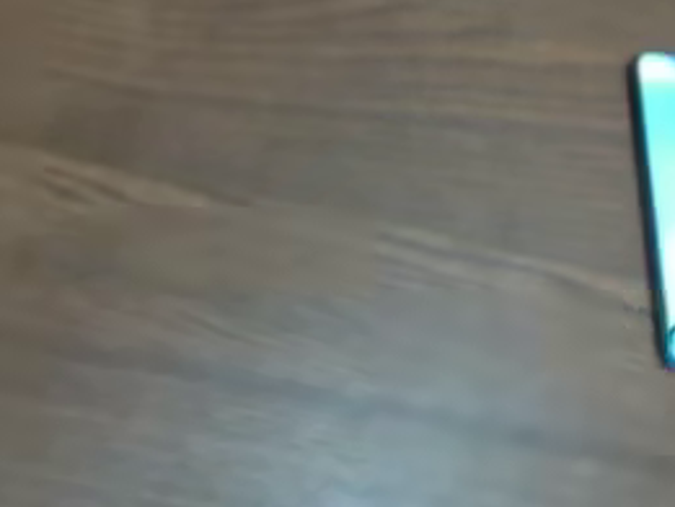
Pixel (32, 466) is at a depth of 29.4 centimetres.
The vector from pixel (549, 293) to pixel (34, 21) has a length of 24.6 centimetres.
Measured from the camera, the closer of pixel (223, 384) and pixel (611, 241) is pixel (223, 384).
